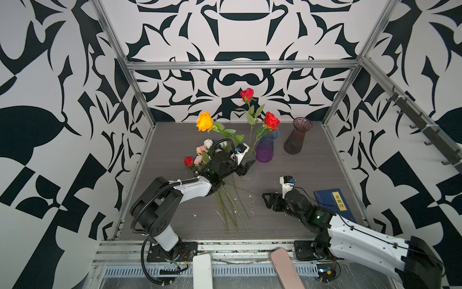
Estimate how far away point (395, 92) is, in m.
0.716
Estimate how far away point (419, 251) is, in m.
0.437
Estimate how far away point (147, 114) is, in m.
1.196
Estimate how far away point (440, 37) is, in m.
0.594
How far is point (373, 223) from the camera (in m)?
0.868
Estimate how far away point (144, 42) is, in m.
0.886
